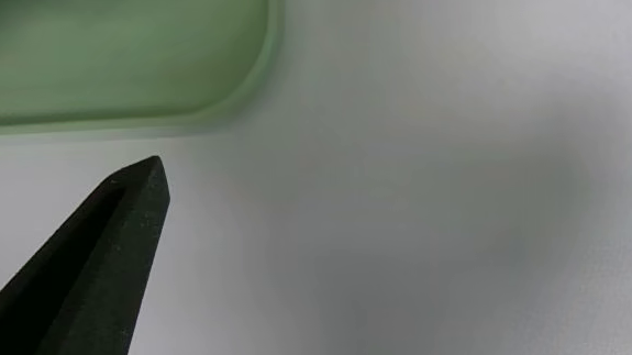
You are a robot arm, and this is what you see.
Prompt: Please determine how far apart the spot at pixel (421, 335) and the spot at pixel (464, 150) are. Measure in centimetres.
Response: ~6.0 cm

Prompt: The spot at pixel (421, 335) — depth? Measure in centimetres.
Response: ~22.2 cm

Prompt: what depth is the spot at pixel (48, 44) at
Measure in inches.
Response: ~10.4 in

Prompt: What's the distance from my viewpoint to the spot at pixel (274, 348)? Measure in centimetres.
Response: ~23.8 cm

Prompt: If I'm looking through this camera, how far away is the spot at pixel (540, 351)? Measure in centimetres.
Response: ~21.0 cm

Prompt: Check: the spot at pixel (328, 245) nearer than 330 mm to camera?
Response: Yes

